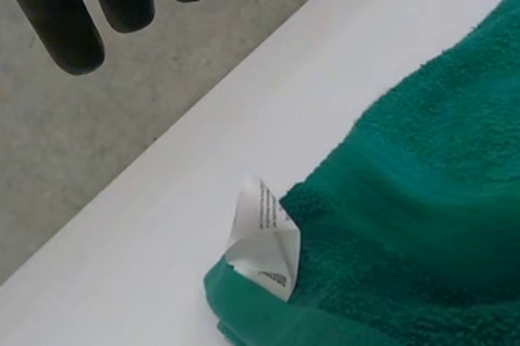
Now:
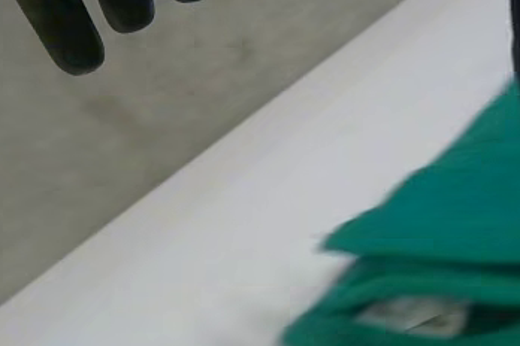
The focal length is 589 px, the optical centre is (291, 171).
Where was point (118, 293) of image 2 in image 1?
[333, 54]
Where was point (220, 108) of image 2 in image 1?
out of view
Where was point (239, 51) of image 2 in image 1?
out of view
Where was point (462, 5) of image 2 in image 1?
out of view
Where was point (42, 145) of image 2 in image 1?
out of view
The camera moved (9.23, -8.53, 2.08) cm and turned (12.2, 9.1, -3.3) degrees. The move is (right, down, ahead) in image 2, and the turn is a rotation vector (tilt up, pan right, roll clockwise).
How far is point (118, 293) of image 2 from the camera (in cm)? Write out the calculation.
Match in image 1: (333, 54)
Lens distortion: small
Corrected for the turn = (333, 54) rotated by (-12.2, -9.1, 3.3) degrees = (242, 181)
Parallax in x = 242 − 118 = 124 px
Pixels from centre = 242 − 291 = -49 px
Depth = (focal length × move right − pixels from centre × move ahead) / parallax = (589 × 9.23 − (-49) × 2.08) / 124 = (5436.47 − (-101.92)) / 124 = 5538.39 / 124 = 44.7 cm
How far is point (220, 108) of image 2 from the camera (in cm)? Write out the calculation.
Match in image 1: out of view, so can't triangulate
Depth by eye ≈ 70.2 cm
